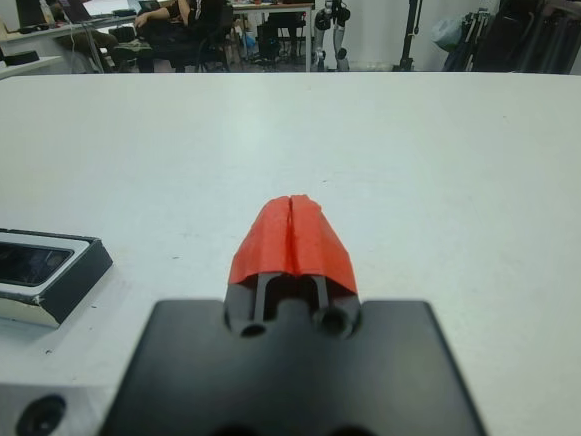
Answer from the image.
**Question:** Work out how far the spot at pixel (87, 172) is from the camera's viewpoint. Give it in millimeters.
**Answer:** 298 millimeters

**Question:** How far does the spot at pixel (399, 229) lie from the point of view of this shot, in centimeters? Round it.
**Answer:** 21 centimeters

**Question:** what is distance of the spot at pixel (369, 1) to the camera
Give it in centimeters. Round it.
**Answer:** 277 centimeters

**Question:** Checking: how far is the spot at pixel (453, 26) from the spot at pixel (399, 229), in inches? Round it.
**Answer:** 120 inches

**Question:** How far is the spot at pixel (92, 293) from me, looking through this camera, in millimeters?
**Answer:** 168 millimeters

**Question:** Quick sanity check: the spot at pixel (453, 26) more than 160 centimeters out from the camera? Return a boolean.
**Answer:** true

